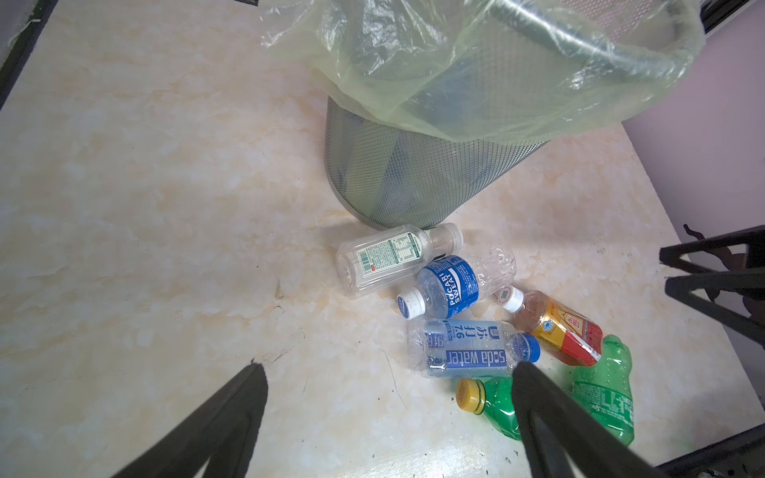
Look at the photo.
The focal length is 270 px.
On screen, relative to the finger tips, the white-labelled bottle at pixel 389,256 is higher.
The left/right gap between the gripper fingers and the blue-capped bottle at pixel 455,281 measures 3.2 in to the right.
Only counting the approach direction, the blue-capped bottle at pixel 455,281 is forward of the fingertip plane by 7.2 in.
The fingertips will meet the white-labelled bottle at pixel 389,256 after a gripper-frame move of 0.2 in to the right, 2.8 in down and 7.5 in forward.
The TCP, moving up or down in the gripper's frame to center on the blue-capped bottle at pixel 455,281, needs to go 3.9 in down.
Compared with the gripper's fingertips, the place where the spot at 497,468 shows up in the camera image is lower.
